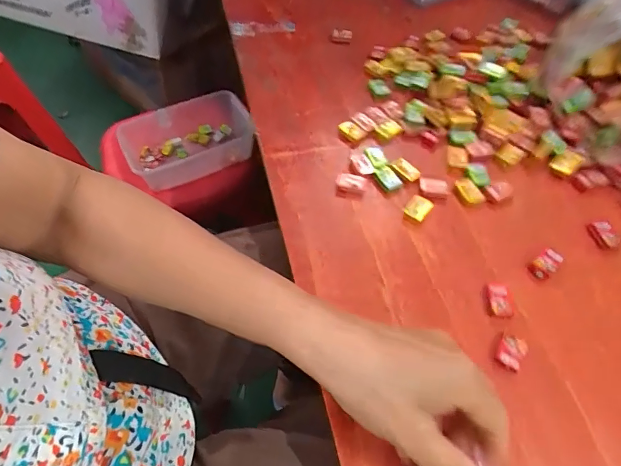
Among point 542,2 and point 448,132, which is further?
point 542,2

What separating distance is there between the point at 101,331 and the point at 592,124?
49.3 centimetres

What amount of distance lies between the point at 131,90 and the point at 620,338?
1.29 metres

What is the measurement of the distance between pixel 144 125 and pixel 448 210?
64.0cm

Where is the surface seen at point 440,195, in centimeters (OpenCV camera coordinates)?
(11.8, -3.5, 38.5)

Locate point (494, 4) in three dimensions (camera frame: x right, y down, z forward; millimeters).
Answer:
(267, -333, 616)

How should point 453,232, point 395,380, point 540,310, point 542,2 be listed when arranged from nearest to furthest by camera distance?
1. point 395,380
2. point 540,310
3. point 453,232
4. point 542,2

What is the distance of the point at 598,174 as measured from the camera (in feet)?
1.33

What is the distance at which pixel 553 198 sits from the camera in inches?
15.49

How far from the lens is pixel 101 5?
91.6 centimetres

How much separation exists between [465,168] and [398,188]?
7.1cm

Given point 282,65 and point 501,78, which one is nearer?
point 501,78

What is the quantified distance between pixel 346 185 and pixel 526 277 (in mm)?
168

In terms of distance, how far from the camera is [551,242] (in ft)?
1.19

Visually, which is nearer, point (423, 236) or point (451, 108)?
point (423, 236)

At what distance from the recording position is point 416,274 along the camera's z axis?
0.34 meters

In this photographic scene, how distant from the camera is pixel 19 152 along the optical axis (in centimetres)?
23.6

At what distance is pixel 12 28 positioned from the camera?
1.52m

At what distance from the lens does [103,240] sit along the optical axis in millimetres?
242

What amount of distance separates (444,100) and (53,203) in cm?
38.2

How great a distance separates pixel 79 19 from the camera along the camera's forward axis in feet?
3.07

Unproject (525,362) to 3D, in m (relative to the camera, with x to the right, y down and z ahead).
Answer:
(0.153, 0.092, 0.304)

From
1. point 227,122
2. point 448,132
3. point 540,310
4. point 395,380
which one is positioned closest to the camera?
point 395,380
